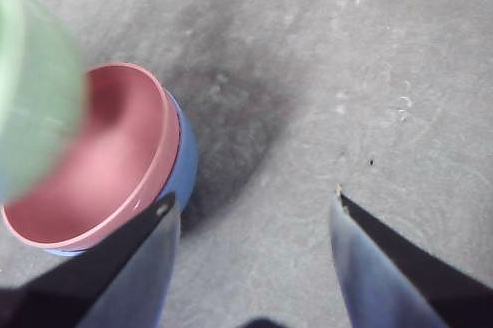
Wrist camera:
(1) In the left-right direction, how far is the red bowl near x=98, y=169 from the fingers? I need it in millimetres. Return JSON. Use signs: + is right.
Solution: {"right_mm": -133}
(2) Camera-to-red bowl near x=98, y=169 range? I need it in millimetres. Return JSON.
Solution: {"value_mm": 387}
